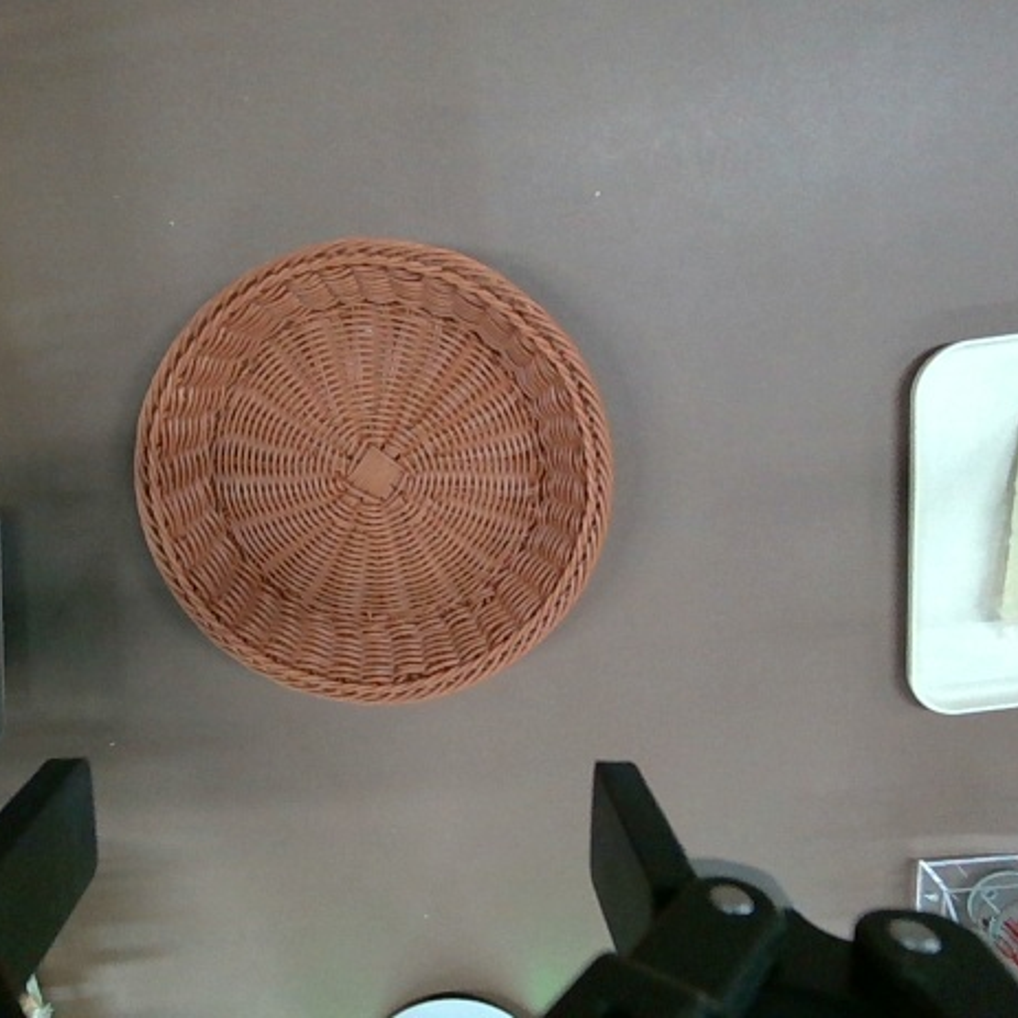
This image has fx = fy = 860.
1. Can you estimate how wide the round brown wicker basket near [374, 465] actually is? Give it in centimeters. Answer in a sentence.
The round brown wicker basket near [374, 465] is roughly 28.9 centimeters across.
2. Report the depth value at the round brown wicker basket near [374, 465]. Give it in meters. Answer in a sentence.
The distance between the lens and the round brown wicker basket near [374, 465] is 0.560 meters.
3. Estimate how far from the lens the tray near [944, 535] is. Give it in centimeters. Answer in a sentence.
The distance from the camera to the tray near [944, 535] is 57.5 centimeters.
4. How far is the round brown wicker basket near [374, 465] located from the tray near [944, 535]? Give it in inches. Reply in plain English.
Straight-line distance, the round brown wicker basket near [374, 465] to the tray near [944, 535]: 15.3 inches.
